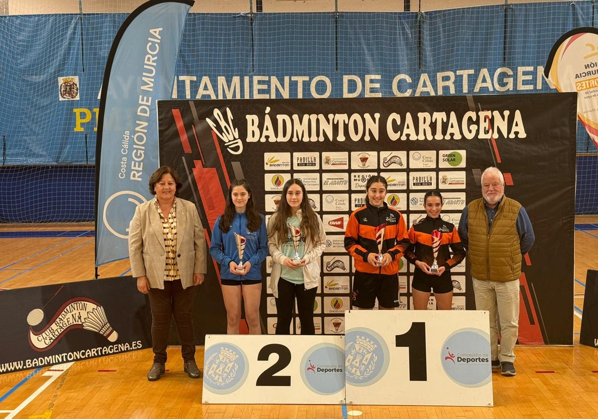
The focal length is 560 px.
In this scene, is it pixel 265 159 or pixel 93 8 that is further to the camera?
pixel 93 8

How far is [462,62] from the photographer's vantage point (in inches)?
476

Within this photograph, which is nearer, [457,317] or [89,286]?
[457,317]

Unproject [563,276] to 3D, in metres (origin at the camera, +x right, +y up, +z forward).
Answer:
(2.58, -0.65, 5.43)

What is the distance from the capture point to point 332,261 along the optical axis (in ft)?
18.2

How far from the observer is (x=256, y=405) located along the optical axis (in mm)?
4258

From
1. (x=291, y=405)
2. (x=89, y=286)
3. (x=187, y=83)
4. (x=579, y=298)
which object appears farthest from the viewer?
(x=187, y=83)

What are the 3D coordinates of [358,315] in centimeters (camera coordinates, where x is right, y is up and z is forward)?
(47, -83, 436)

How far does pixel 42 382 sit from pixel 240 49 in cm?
917

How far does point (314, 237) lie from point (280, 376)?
121 cm

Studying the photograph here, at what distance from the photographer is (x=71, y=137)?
1298 cm

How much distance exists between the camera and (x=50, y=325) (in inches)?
202

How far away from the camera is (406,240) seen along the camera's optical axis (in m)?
4.92

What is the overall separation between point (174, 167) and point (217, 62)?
742cm

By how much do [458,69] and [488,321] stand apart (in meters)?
8.96

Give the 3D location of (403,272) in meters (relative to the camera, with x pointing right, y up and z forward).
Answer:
(1.05, -0.63, 5.57)

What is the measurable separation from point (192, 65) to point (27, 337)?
8.55 meters

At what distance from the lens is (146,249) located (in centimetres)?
466

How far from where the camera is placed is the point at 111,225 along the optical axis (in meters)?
5.72

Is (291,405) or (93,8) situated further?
(93,8)

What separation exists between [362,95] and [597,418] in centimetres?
915

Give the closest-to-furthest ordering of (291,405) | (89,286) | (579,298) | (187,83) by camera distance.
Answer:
(291,405), (89,286), (579,298), (187,83)

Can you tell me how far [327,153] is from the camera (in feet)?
18.0
